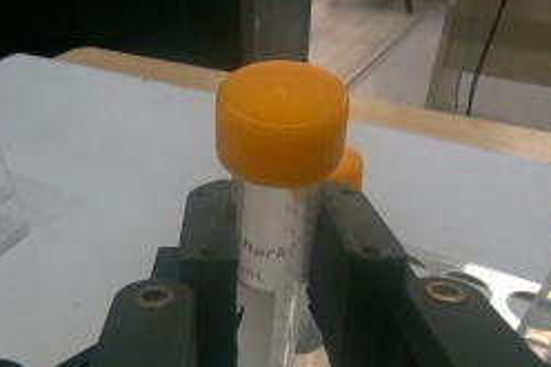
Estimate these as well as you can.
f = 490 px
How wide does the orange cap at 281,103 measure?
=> The orange cap at 281,103: about 1.8 centimeters.
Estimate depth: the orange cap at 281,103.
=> The orange cap at 281,103 sits about 6.7 centimeters away.
